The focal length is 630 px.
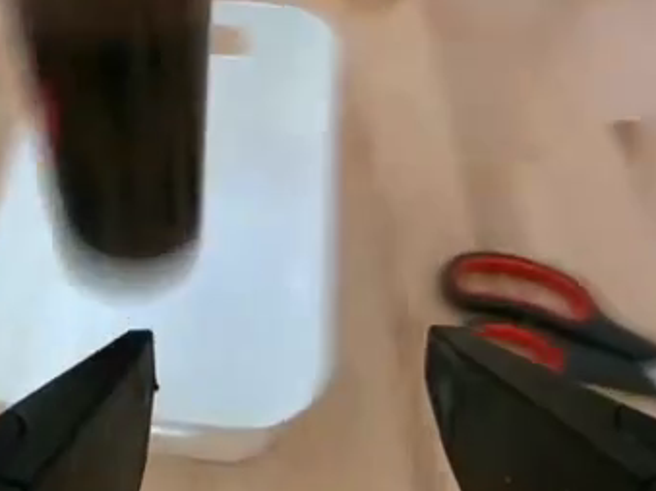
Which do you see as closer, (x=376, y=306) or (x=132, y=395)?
(x=132, y=395)

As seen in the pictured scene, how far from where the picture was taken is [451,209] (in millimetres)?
339

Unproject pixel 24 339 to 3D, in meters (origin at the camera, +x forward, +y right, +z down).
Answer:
(0.203, -0.105, 0.033)

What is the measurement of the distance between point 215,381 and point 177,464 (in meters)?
0.079

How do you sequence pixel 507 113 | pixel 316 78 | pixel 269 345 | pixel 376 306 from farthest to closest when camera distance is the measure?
pixel 507 113
pixel 376 306
pixel 316 78
pixel 269 345

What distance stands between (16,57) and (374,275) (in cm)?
25.3

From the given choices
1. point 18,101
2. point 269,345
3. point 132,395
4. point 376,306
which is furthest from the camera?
point 18,101

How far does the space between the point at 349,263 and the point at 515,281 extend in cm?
8.0

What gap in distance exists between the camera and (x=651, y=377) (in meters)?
0.298

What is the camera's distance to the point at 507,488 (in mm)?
86

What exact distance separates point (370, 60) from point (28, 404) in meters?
0.351

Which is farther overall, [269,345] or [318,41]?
[318,41]

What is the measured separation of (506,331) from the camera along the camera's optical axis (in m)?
0.298

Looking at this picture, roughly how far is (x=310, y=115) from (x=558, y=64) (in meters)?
0.211

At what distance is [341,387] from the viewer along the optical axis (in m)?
0.281

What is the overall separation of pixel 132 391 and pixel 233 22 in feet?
0.793

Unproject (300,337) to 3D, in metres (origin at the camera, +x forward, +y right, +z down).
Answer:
(0.205, -0.010, 0.030)

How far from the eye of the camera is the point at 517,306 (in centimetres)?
30.2

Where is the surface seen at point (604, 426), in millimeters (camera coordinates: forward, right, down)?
(74, 30, 20)

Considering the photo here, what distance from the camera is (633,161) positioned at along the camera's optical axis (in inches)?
14.70

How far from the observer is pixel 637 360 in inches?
11.86

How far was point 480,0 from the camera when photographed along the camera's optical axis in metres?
0.433

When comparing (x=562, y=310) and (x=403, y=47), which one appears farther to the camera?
(x=403, y=47)
